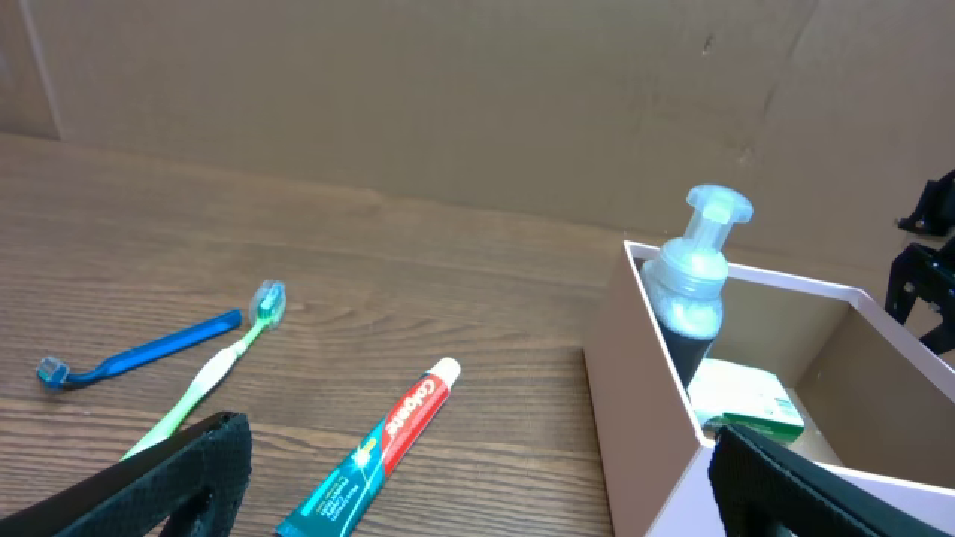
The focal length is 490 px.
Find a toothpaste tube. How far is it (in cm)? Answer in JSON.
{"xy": [330, 513], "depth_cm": 23.7}
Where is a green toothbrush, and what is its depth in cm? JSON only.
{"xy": [266, 311], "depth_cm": 34.7}
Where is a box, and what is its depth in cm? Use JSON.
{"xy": [808, 328], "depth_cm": 37.2}
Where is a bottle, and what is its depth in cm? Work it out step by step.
Pixel: (684, 276)
Edge pixels: (642, 270), (720, 291)
Apparent size = sqrt((720 - 642)^2 + (291 - 270)^2) = 81 px
Real size ≈ 4.6 cm
Distance = focal length * real size / apparent size = 490 * 4.6 / 81 = 27.8 cm
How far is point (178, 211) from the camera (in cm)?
47.4
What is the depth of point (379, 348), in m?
0.359
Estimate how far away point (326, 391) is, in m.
0.314
